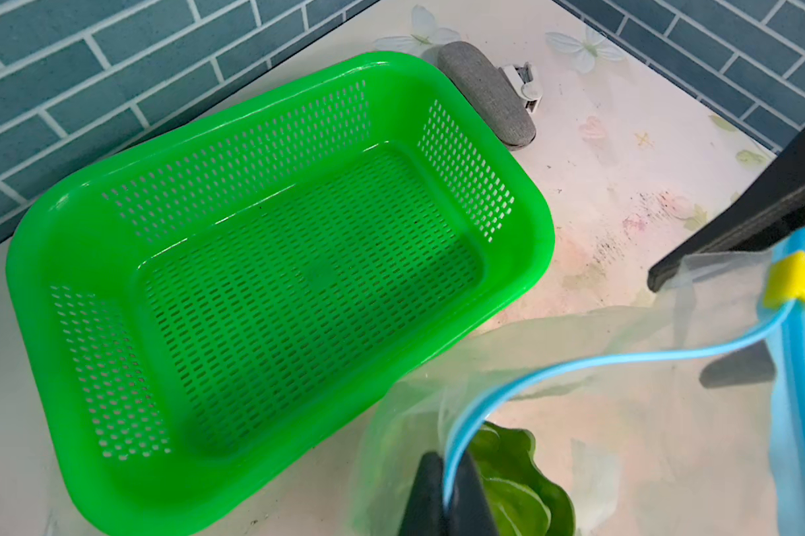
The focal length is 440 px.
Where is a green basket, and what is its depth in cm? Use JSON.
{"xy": [255, 266], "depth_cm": 42.0}
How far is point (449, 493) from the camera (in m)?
0.08
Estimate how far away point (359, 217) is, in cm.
45.5
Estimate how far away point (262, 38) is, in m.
0.51
